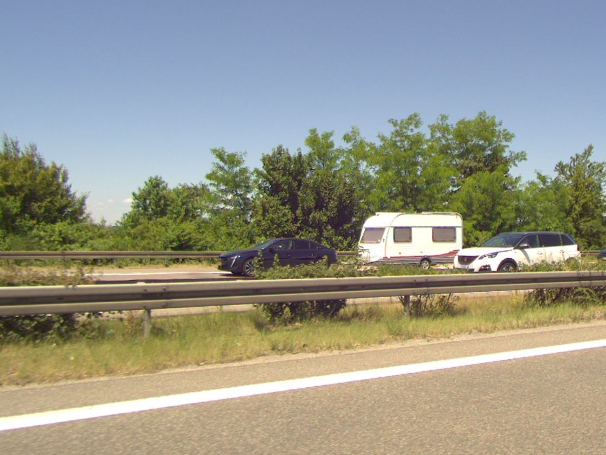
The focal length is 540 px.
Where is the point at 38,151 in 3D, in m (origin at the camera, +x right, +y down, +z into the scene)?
(-12.69, -3.55, 27.57)

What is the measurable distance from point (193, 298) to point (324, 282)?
187 cm

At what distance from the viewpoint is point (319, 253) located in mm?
8276

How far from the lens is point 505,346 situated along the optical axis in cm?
658

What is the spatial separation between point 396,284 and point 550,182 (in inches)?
1589

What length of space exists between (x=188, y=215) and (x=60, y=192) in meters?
6.11

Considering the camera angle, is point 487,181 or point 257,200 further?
point 487,181

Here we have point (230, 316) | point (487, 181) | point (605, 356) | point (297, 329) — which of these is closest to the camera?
point (605, 356)

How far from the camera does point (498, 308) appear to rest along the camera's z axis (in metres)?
9.29

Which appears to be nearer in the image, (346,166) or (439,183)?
(346,166)

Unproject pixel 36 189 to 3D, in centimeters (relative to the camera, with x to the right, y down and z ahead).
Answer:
(-1262, -176, 2722)

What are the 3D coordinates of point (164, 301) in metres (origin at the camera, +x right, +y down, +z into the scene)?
(-1.67, 0.87, 6.80)

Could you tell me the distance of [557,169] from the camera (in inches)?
1763

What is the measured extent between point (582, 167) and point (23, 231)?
4039 centimetres

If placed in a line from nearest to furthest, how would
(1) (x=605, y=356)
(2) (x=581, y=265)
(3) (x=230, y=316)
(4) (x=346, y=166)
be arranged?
(1) (x=605, y=356)
(3) (x=230, y=316)
(2) (x=581, y=265)
(4) (x=346, y=166)

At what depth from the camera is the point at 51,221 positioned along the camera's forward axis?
2649cm

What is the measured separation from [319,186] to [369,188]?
3021mm

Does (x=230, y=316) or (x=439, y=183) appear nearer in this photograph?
(x=230, y=316)

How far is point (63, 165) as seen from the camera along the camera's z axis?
2753cm

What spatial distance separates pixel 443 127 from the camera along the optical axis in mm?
43933

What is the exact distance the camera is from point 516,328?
25.1 feet

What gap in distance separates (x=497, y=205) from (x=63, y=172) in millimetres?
28340

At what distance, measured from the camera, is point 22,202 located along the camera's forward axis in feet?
88.9
